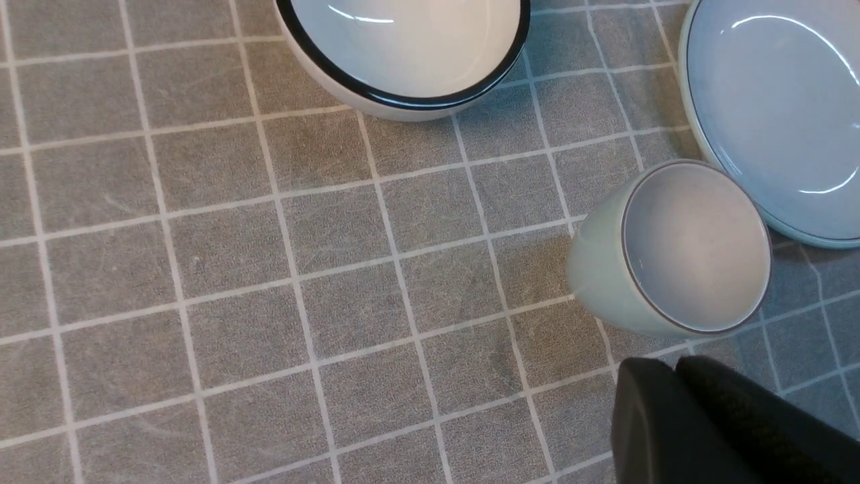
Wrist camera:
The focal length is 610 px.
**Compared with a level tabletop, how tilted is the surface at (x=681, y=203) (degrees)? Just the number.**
43

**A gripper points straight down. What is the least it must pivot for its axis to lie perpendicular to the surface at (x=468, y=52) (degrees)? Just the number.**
40

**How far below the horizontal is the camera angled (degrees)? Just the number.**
70

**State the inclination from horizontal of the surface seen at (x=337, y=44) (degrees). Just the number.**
32

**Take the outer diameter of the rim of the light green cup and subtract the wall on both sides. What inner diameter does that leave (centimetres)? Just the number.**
7.3

